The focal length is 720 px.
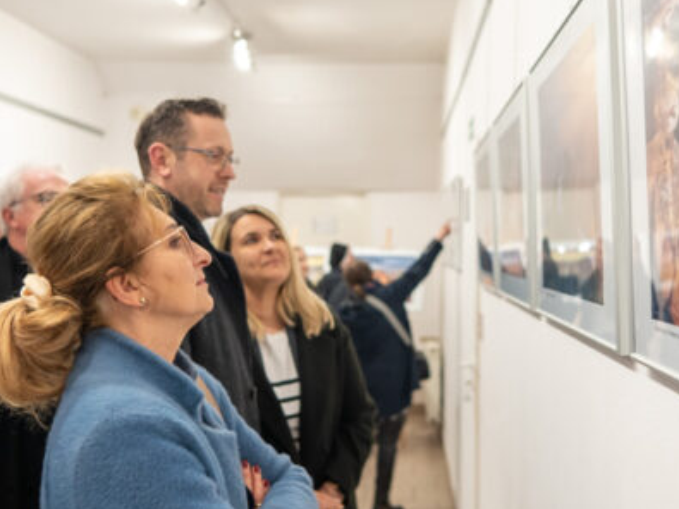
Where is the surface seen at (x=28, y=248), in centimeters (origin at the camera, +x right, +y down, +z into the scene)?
(-51, -1, 122)

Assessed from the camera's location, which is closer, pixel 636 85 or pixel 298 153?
pixel 636 85

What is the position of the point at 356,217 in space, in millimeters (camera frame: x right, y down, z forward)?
(213, -440, 8431)

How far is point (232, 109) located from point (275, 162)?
0.76 m

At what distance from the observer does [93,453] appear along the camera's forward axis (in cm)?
100

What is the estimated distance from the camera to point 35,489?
2.02 metres

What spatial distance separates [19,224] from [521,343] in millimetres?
1667

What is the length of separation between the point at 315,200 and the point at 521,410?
6502 mm

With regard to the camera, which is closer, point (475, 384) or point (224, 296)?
point (224, 296)

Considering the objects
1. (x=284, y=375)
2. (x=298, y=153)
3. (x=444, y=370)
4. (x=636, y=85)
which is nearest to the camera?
(x=636, y=85)

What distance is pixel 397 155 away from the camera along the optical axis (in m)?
7.96

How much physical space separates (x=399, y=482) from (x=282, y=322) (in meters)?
3.69

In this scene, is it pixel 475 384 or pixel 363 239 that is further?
pixel 363 239

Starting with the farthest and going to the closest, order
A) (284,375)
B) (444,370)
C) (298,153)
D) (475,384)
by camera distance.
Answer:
(298,153) > (444,370) > (475,384) > (284,375)

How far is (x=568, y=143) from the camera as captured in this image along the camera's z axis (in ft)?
4.59

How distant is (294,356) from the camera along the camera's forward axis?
7.85 feet

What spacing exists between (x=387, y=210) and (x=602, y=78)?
7022mm

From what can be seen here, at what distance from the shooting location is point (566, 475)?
155cm

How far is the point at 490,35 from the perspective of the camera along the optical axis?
9.83 ft

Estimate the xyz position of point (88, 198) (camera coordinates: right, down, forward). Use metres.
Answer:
(-0.42, -0.10, 1.23)

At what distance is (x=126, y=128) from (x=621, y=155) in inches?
300

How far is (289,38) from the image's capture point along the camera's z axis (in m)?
6.78

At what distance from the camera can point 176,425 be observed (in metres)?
1.05
